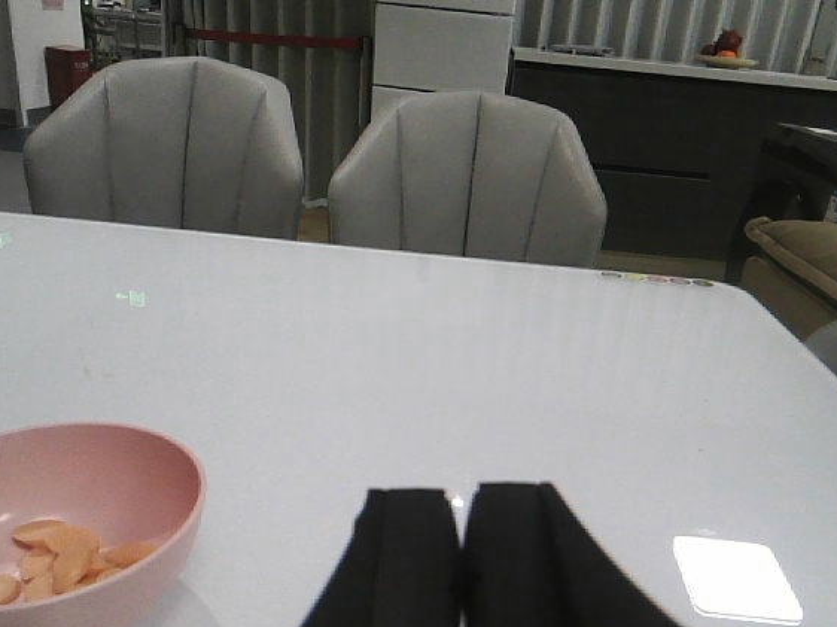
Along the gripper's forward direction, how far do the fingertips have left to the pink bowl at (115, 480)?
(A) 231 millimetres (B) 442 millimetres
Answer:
(A) 231 millimetres
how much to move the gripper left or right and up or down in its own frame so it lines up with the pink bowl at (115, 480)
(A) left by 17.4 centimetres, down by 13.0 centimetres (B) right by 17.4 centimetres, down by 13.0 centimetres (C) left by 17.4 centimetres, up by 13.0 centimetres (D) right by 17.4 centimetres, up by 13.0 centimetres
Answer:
(A) left by 17.4 centimetres, down by 13.0 centimetres
